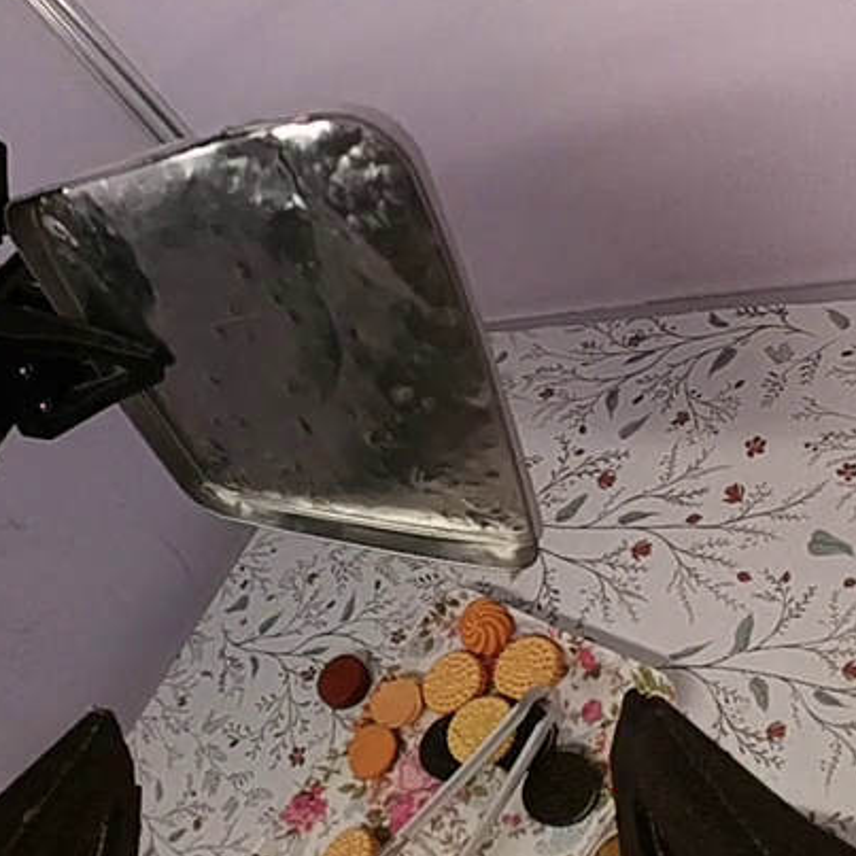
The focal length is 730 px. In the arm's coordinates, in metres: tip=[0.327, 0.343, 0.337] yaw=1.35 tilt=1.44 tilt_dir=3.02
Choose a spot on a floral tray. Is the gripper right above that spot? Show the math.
Floral tray: at (525, 852)
Spot straight below the gripper: below the picture
Error right in the picture ~ -0.124 m
Error up in the picture ~ 0.085 m
Picture right, in the arm's axes = (cos(yaw), sin(yaw)) = (cos(1.35), sin(1.35)) = (0.219, 0.976)
Picture up, in the arm's axes = (-sin(yaw), cos(yaw)) = (-0.976, 0.219)
Move = error right * picture right + error up * picture up = -0.124 * (0.219, 0.976) + 0.085 * (-0.976, 0.219) = (-0.110, -0.102) m
Target = tip + move = (0.327, 0.343) + (-0.110, -0.102) = (0.217, 0.241) m
Length of the move = sqrt((-0.110)**2 + (-0.102)**2) = 0.150 m
Lined up (within 0.02 m)? 0.150 >= 0.02, so no
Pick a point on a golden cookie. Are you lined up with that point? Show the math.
Golden cookie: at (455, 678)
Spot straight below the gripper: below the picture
Error right in the picture ~ -0.151 m
Error up in the picture ~ 0.217 m
Picture right, in the arm's axes = (cos(yaw), sin(yaw)) = (cos(1.35), sin(1.35)) = (0.219, 0.976)
Picture up, in the arm's axes = (-sin(yaw), cos(yaw)) = (-0.976, 0.219)
Move = error right * picture right + error up * picture up = -0.151 * (0.219, 0.976) + 0.217 * (-0.976, 0.219) = (-0.245, -0.100) m
Target = tip + move = (0.327, 0.343) + (-0.245, -0.100) = (0.082, 0.243) m
Length of the move = sqrt((-0.245)**2 + (-0.100)**2) = 0.265 m
Lined up (within 0.02 m)? 0.265 >= 0.02, so no
